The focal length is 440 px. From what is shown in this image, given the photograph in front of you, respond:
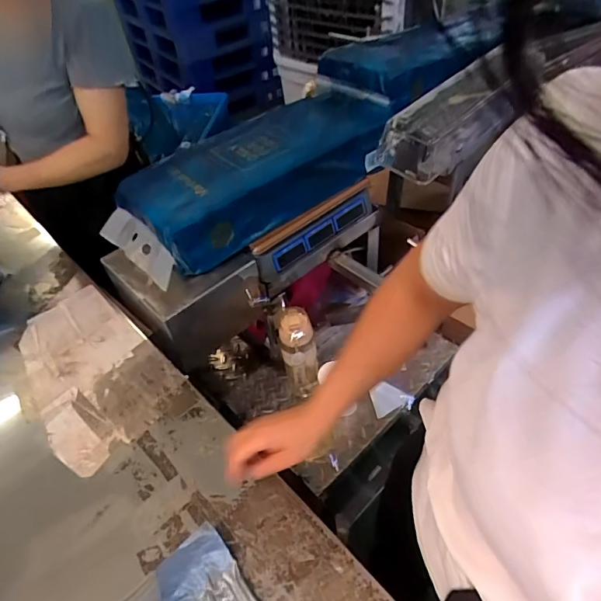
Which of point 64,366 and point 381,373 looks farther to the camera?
point 64,366

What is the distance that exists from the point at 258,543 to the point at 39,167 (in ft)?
2.501

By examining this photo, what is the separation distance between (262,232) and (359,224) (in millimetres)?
250

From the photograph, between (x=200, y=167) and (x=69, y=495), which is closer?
(x=69, y=495)

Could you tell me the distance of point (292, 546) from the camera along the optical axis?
544 mm

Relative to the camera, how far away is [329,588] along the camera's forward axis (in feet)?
1.678

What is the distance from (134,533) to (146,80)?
7.989 ft

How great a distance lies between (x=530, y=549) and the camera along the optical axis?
249 millimetres

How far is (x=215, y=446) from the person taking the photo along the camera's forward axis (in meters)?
0.645

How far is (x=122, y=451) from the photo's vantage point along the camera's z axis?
2.106 feet

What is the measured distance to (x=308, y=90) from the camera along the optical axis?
120.7cm

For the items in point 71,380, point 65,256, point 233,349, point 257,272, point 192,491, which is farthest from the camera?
point 233,349

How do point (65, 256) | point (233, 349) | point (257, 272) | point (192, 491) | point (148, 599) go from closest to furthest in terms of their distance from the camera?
point (148, 599) → point (192, 491) → point (257, 272) → point (65, 256) → point (233, 349)

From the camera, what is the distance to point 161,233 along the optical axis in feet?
2.398

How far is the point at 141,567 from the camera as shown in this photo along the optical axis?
54.5cm

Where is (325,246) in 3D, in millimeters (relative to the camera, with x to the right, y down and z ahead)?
(53, -113, 928)

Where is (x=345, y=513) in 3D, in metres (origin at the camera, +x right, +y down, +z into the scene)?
(0.119, 0.569, 1.185)

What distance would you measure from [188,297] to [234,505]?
0.343 metres

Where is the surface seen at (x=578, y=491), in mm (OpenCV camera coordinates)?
(144, 99, 231)

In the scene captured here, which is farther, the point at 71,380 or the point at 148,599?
the point at 71,380

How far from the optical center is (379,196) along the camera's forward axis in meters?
1.551

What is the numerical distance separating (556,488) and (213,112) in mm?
2422

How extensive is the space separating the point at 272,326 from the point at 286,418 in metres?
0.459
